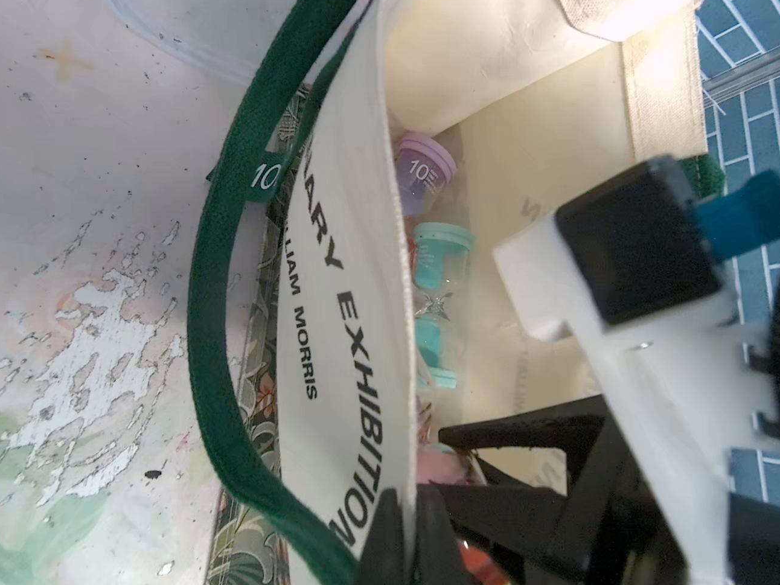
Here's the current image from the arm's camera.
Does the end effector need a leftward or rightward shift to align with the canvas bag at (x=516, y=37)?
Right.

How far forward must the end effector still travel before its fingertips come level with the canvas bag? Answer in mm. Roughly is fine.
About 159 millimeters.

